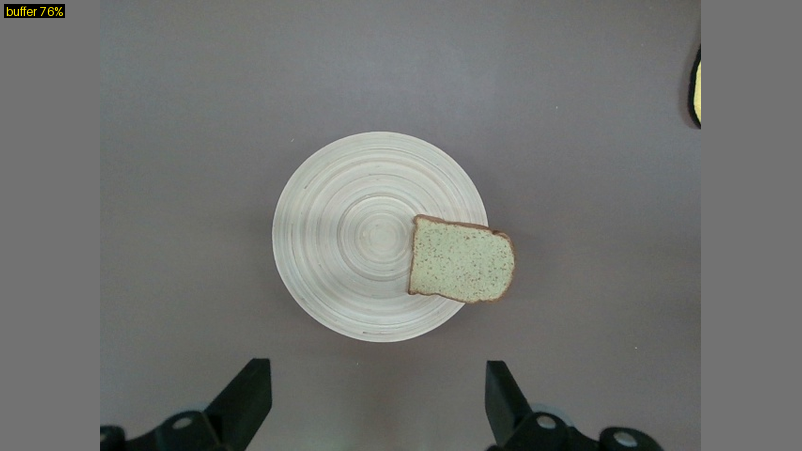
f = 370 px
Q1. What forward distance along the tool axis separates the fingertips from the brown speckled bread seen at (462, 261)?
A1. 33.5 centimeters

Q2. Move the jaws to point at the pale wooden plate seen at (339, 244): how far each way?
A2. 8.3 centimeters to the left, 0.8 centimeters up

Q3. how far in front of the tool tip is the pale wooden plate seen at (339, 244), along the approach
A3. 36.8 centimeters

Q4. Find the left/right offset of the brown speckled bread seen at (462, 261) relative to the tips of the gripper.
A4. 9.0 centimeters to the right

